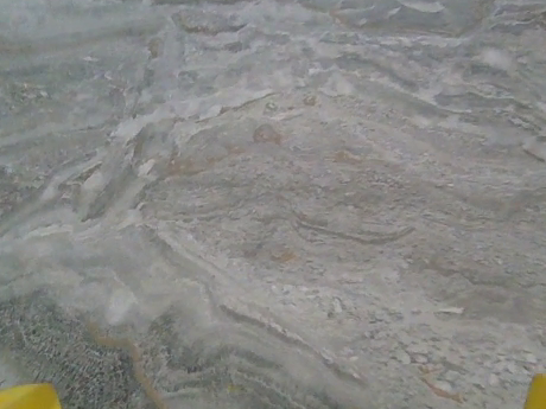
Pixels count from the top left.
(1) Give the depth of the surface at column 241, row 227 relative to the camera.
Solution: Approximately 199 millimetres.
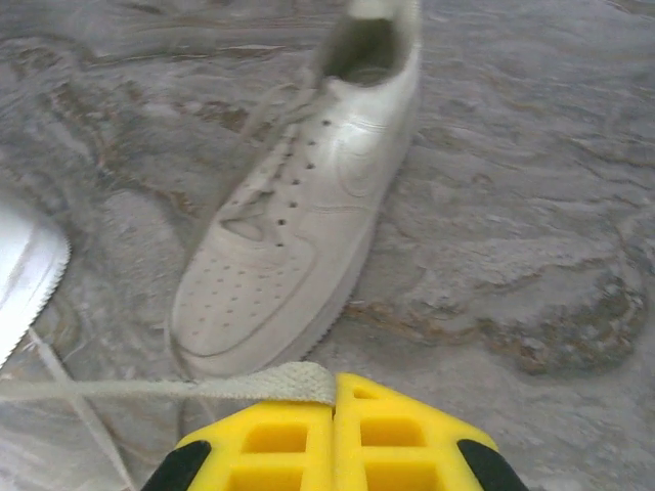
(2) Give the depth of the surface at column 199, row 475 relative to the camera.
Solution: Approximately 56 millimetres.
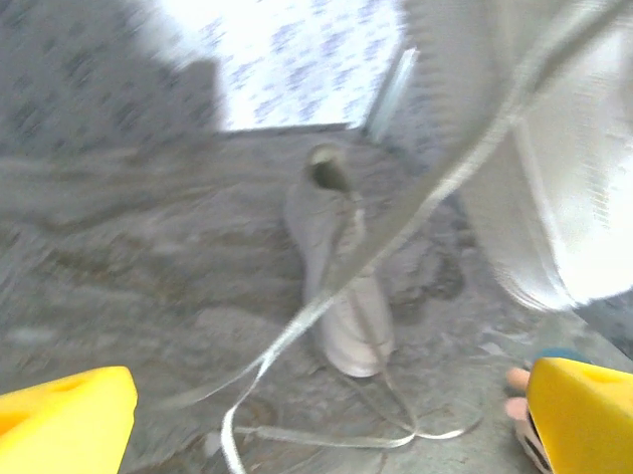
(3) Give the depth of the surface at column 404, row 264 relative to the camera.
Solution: Approximately 574 millimetres.
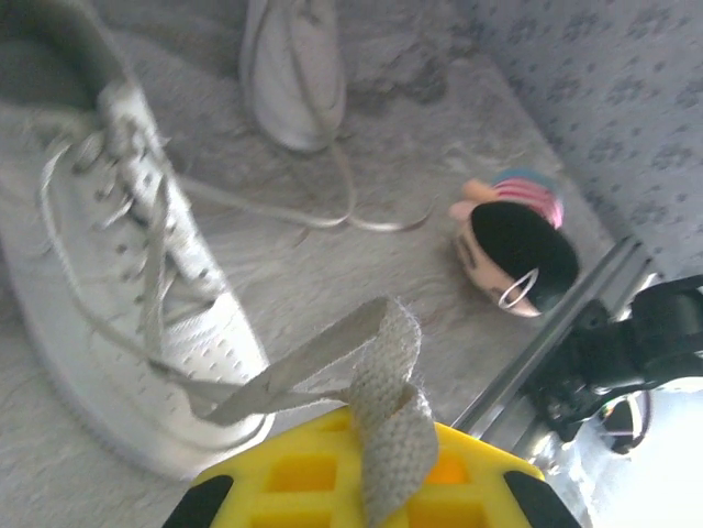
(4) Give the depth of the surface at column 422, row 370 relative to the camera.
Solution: Approximately 360 millimetres.
